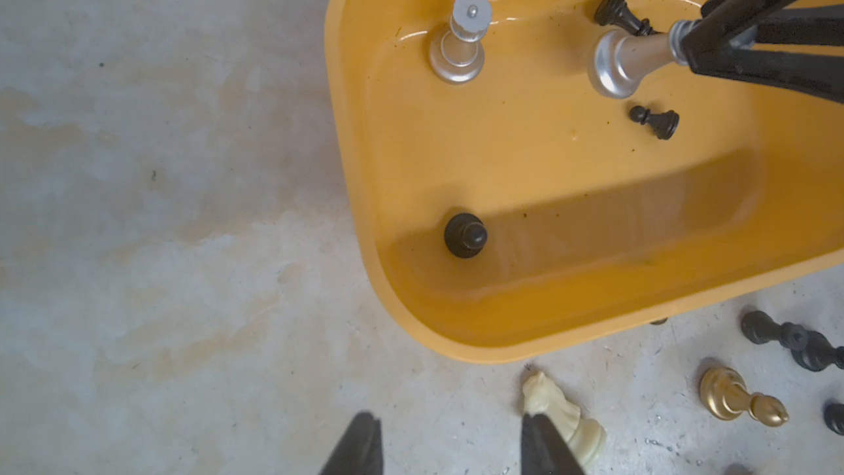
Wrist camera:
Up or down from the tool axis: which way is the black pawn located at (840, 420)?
down

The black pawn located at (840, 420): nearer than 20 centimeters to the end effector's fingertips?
no

